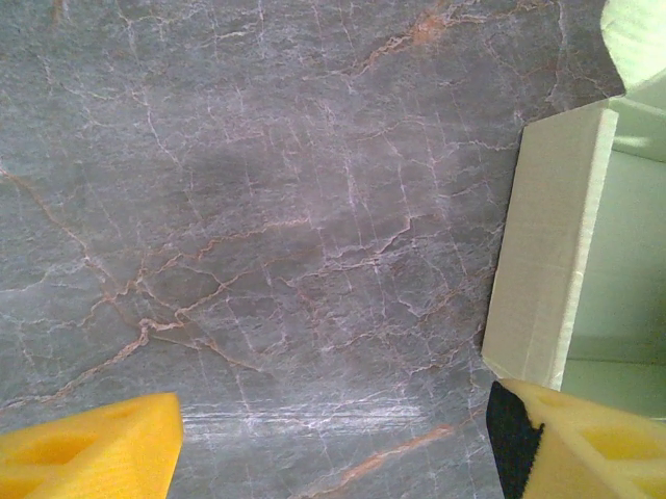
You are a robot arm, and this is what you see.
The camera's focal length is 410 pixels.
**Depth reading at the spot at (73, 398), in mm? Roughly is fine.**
141mm

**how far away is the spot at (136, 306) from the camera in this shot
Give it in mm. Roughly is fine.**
142mm

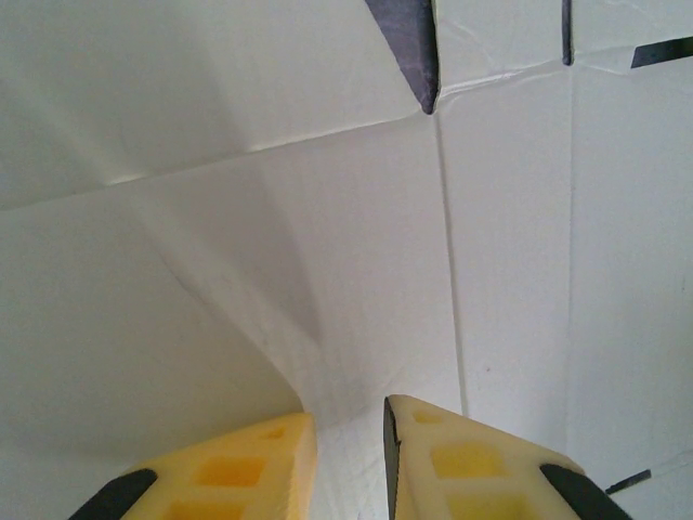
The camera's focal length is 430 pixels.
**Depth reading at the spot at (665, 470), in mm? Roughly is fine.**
170mm

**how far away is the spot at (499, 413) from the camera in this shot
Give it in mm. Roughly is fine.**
121mm

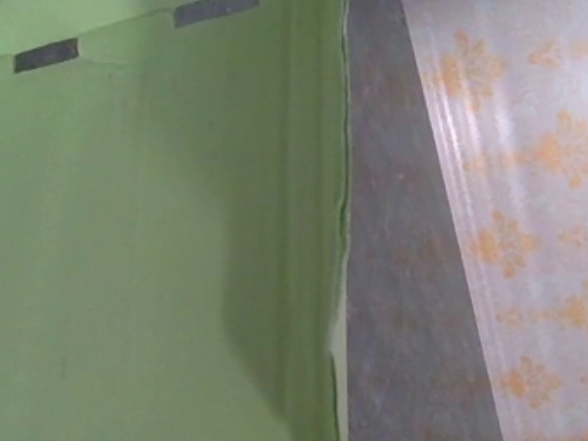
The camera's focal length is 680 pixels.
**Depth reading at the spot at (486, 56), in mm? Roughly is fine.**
483mm

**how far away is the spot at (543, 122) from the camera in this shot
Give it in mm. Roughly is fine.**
486mm

